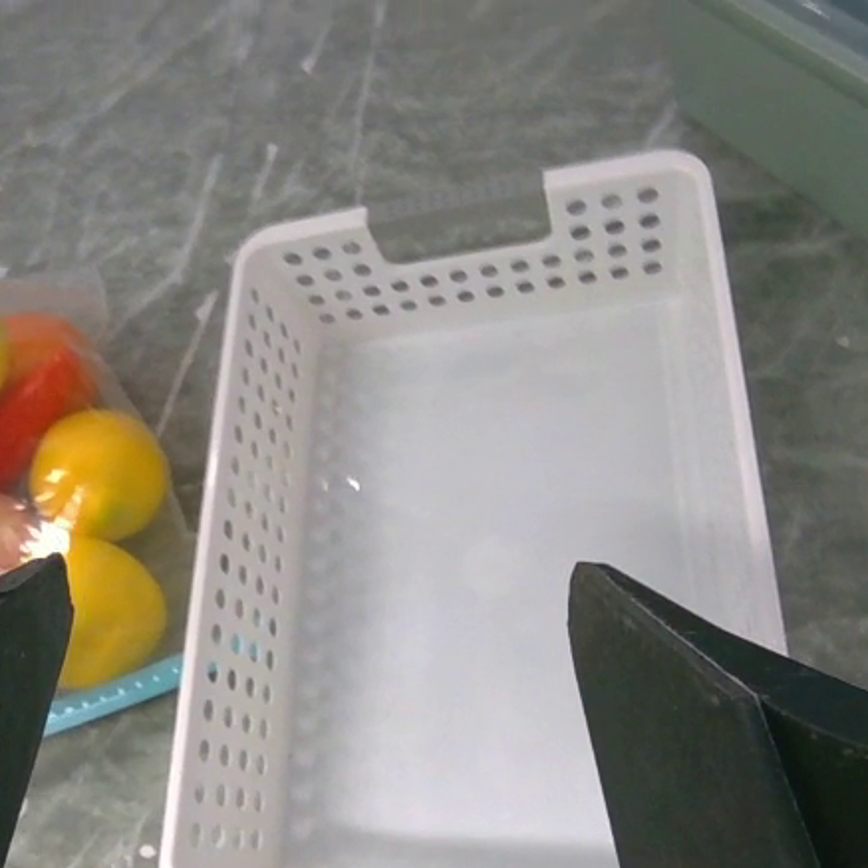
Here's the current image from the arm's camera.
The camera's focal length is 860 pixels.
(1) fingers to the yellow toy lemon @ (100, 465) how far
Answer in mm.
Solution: 286 millimeters
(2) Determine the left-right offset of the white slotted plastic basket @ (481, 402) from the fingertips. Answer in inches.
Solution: 3 inches right
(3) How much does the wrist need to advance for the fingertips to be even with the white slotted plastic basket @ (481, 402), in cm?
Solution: 22 centimeters
